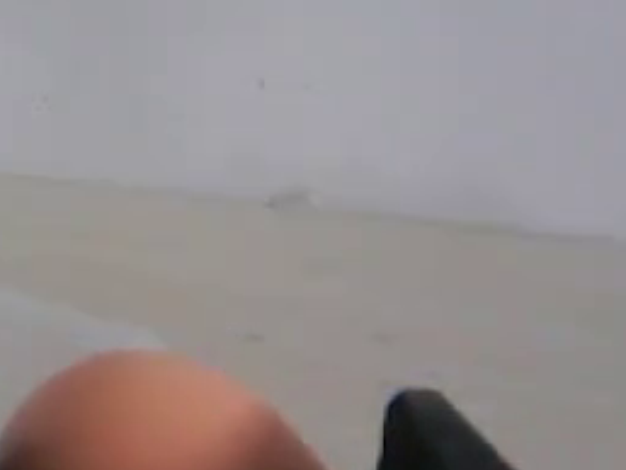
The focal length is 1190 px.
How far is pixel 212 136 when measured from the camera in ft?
1.925

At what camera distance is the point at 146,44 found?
570 millimetres

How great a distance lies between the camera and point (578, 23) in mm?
515

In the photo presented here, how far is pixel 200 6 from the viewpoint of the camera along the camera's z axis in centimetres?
55.3

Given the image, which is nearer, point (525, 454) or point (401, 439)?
point (401, 439)

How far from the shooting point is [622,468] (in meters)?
0.416

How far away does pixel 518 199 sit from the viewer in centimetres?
56.3

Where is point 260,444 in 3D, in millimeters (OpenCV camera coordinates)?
(-5, 20, 115)

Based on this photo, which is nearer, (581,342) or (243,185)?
(581,342)

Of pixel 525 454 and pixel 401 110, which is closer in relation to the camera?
pixel 525 454

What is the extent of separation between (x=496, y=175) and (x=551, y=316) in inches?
3.29

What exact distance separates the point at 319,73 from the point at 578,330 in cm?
16.4

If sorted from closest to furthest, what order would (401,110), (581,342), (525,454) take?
(525,454)
(581,342)
(401,110)

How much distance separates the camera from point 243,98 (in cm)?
57.1

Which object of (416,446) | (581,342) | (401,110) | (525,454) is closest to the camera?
(416,446)

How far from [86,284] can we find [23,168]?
0.128 m

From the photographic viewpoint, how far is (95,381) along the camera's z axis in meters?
0.117

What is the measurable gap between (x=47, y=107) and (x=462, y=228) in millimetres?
217

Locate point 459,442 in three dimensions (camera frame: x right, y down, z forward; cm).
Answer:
(1.3, 1.8, 10.8)

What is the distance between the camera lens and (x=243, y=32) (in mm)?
554

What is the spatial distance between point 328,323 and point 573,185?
5.37 inches

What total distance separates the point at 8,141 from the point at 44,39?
0.066m

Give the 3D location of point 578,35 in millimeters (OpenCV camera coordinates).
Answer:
(111, -85, 517)
